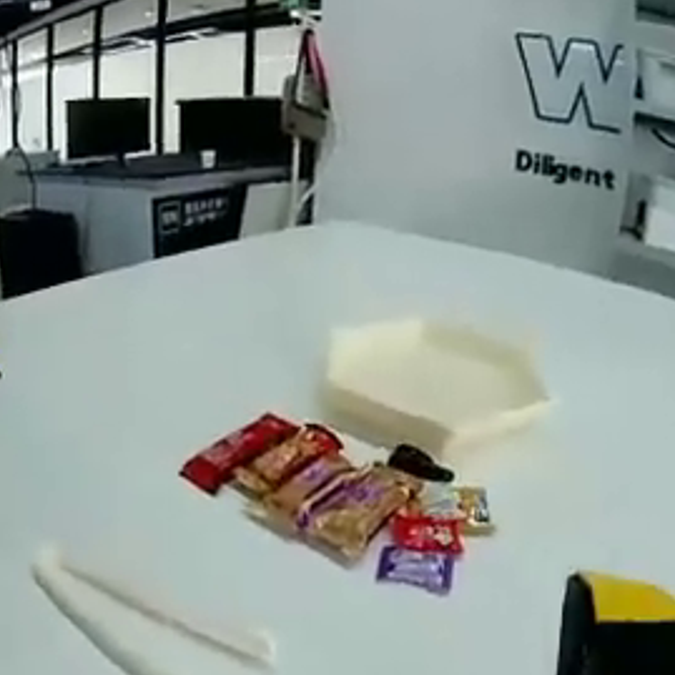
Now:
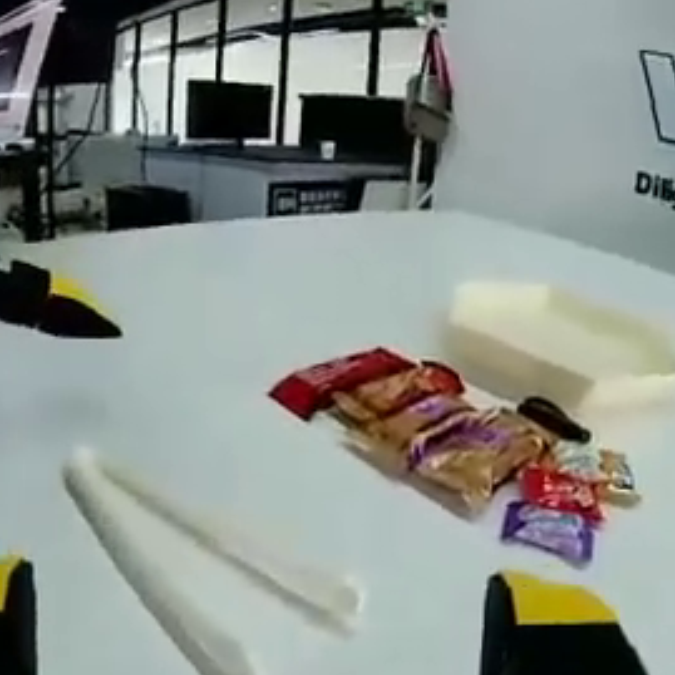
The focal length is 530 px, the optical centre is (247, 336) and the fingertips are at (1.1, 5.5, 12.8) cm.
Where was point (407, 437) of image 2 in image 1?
[296, 505]
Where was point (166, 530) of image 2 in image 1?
[120, 607]
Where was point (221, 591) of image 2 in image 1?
[172, 649]
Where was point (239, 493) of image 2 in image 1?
[168, 566]
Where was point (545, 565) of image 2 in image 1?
[417, 596]
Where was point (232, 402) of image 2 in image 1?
[148, 480]
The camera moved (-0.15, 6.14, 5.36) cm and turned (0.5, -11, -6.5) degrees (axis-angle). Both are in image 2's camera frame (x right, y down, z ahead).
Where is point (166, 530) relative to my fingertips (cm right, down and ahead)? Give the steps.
Match in image 1: (120, 607)
Lens distortion: too large to triangulate
Estimated depth ≈ 19.7 cm
Right of the camera ≈ -3.2 cm
Down from the camera ≈ 7.6 cm
From the fingertips = (right, down, depth) - fingertips = (-3.2, 7.6, 19.7) - (1.1, 5.5, 12.8) = (-4.3, 2.1, 6.9) cm
Is that point where the fingertips would close? no
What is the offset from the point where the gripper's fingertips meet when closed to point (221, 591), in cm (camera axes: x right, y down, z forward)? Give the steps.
Match in image 1: (172, 649)
Lens distortion: too large to triangulate
Estimated depth ≈ 17.0 cm
Right of the camera ≈ -0.9 cm
Down from the camera ≈ 8.9 cm
From the fingertips = (right, down, depth) - fingertips = (-0.9, 8.9, 17.0) - (1.1, 5.5, 12.8) = (-2.0, 3.4, 4.2) cm
Is that point where the fingertips would close? no
